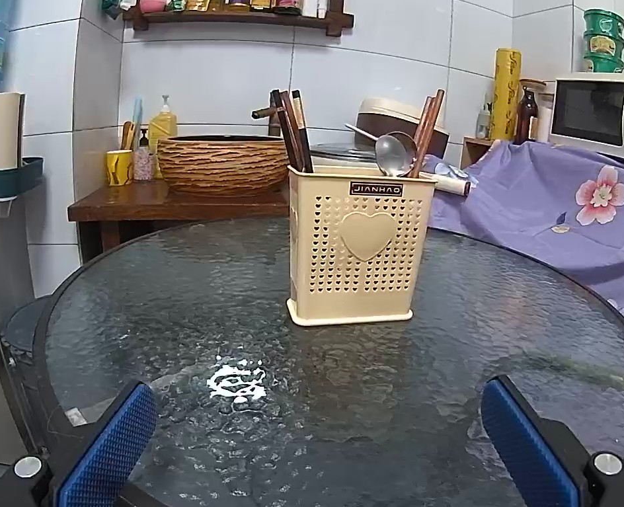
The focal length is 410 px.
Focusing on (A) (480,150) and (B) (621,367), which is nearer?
(B) (621,367)

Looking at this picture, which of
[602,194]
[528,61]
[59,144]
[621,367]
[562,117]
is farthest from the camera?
[528,61]

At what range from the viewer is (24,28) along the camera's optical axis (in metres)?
0.745

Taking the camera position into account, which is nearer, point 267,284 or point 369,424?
point 369,424

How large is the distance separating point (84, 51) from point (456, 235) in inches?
40.80

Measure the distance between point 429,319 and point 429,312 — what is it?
22 millimetres

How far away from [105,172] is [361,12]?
1.034m

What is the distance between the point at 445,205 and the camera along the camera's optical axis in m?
0.998

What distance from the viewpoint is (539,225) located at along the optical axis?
3.014ft

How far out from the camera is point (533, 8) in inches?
47.27

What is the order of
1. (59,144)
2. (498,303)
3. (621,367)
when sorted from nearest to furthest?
(621,367) < (498,303) < (59,144)

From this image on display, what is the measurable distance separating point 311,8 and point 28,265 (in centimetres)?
117.9

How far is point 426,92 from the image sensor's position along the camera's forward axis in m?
1.403

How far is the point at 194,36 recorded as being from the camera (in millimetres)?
1206

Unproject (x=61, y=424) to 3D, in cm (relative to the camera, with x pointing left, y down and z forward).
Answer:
(18.7, 12.5, 24.0)

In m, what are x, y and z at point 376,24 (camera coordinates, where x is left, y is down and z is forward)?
(-0.229, -0.832, 1.293)

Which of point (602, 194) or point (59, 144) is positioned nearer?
point (602, 194)

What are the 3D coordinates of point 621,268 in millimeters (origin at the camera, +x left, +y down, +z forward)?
(-647, 25, 668)

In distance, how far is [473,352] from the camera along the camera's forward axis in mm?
385

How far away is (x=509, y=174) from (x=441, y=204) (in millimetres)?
336

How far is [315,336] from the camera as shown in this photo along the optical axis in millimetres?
403

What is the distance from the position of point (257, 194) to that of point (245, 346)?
0.716 metres

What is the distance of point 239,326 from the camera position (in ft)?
1.360
